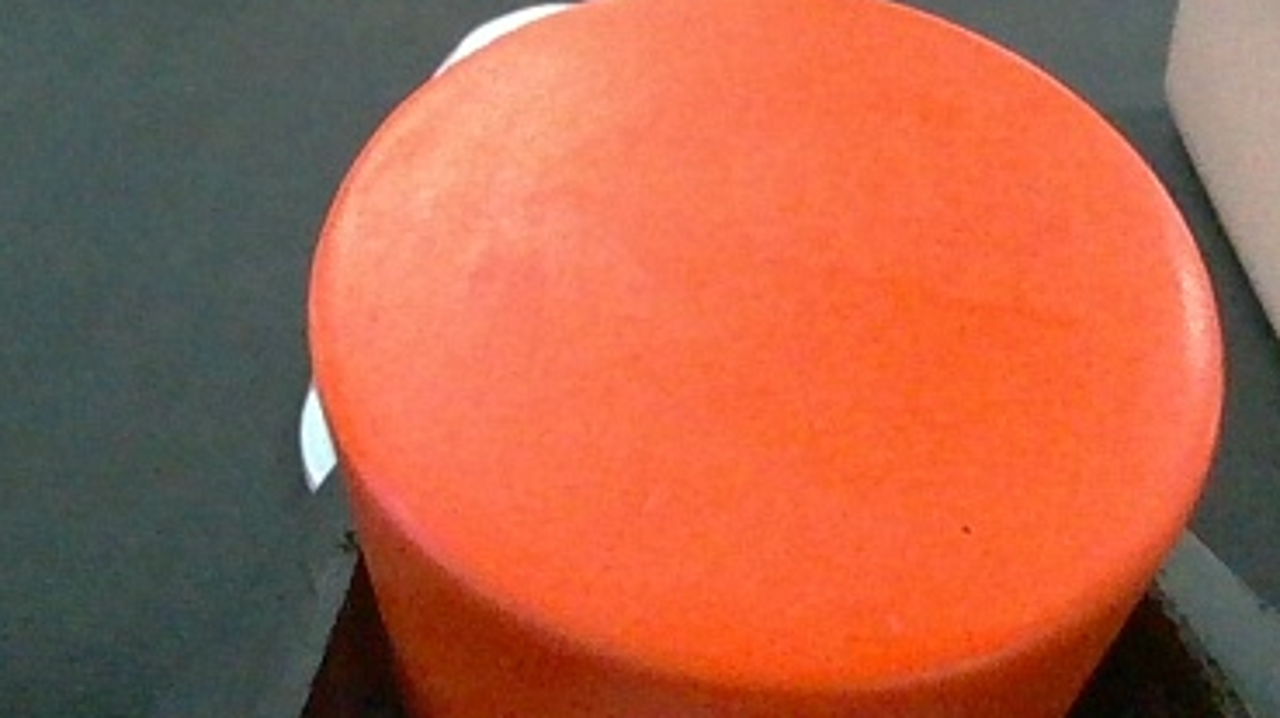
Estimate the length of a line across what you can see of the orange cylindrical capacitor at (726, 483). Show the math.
Physical span ~ 4.0 cm
Endpoints: (348, 483), (1205, 483)
Span in pixels = 1205 - 348 = 857 px
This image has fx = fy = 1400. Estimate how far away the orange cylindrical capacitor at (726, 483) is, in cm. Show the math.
Depth = focal length * physical span / span in pixels = 1400 * 4.0 / 857 = 6.5 cm
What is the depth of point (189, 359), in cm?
45.6
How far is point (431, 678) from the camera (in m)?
0.07
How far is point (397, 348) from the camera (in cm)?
6.7
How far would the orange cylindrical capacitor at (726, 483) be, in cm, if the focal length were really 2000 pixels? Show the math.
Depth = focal length * physical span / span in pixels = 2000 * 4.0 / 857 = 9.3 cm
